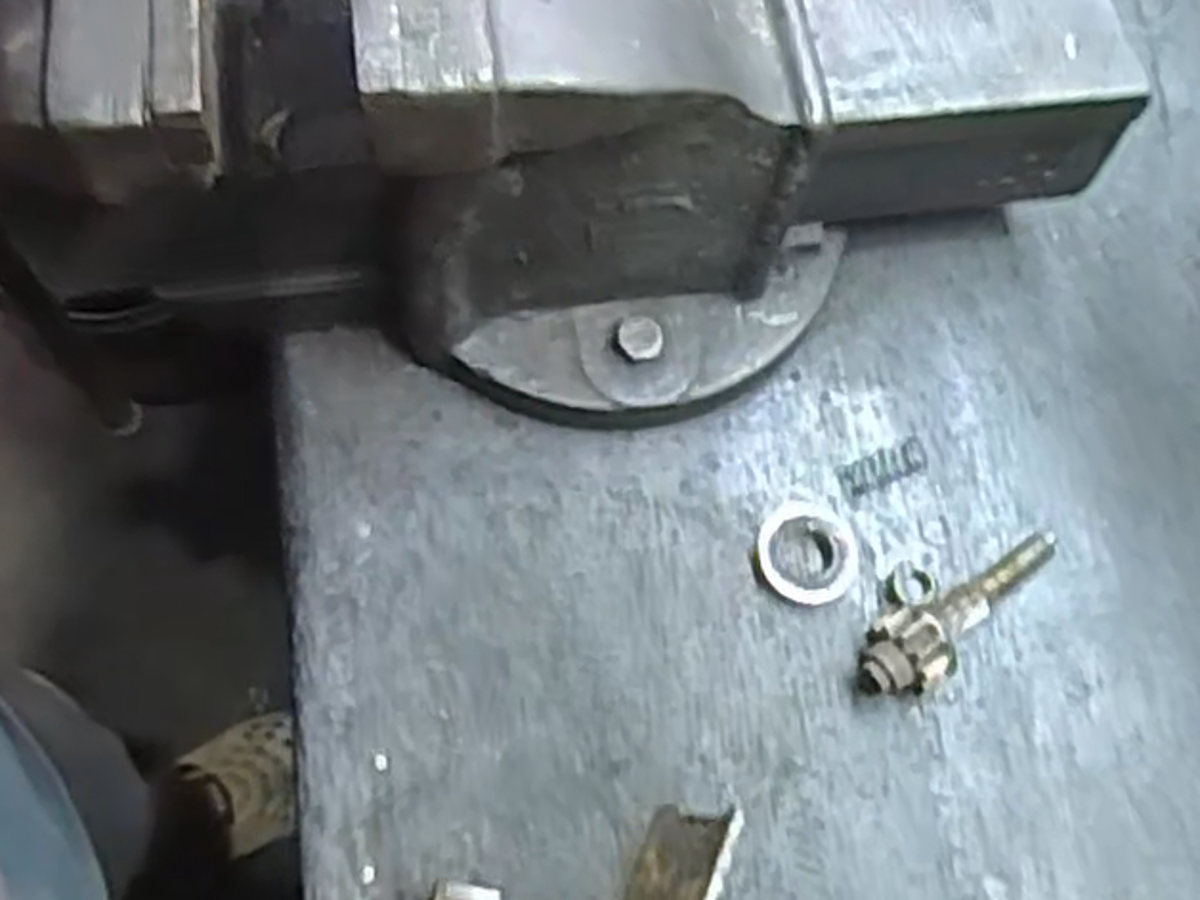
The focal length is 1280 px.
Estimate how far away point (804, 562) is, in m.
0.63
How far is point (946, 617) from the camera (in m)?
0.60
